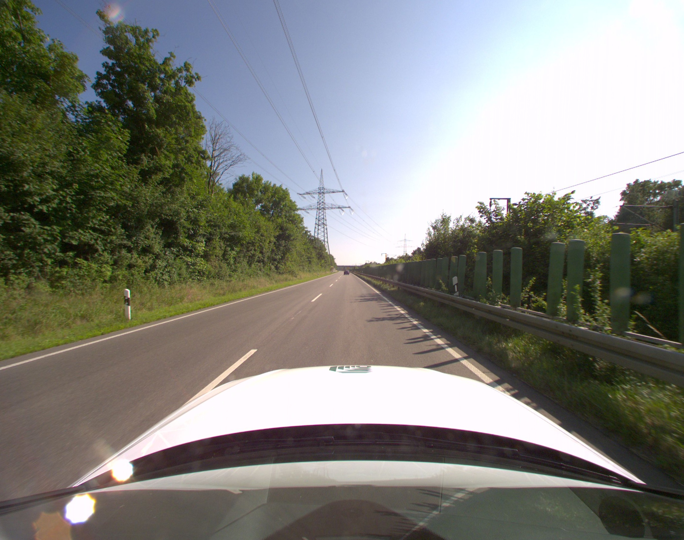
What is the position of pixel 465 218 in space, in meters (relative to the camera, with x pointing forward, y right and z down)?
(15.33, 7.10, -2.98)

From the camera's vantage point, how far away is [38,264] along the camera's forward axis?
341 inches

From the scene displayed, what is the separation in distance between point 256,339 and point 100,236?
9.68m

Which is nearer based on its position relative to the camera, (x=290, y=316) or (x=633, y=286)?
(x=633, y=286)

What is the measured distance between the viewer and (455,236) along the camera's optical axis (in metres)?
13.9

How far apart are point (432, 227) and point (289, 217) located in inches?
1157

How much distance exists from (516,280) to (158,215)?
621 inches

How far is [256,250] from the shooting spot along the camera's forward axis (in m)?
27.1

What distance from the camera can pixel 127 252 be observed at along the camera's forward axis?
469 inches

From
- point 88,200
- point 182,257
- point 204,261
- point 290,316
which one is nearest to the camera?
point 290,316

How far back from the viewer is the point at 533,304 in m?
4.55

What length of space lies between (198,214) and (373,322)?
47.7 ft

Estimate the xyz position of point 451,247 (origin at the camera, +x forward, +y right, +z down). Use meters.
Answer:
(13.94, 5.71, -1.11)

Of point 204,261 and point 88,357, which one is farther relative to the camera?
point 204,261

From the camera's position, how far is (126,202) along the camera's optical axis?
9714mm

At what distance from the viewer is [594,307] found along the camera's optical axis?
3569 mm

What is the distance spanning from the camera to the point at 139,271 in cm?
1224

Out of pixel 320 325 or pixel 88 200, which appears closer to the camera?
pixel 320 325

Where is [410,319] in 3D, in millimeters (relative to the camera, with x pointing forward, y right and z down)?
(7873, 1957, 1539)

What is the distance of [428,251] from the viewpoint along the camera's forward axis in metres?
17.5

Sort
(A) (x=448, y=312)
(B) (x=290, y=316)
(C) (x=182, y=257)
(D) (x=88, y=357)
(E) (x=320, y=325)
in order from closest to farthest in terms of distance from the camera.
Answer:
(D) (x=88, y=357)
(E) (x=320, y=325)
(A) (x=448, y=312)
(B) (x=290, y=316)
(C) (x=182, y=257)

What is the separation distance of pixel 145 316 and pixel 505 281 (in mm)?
11992

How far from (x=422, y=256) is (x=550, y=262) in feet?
45.4
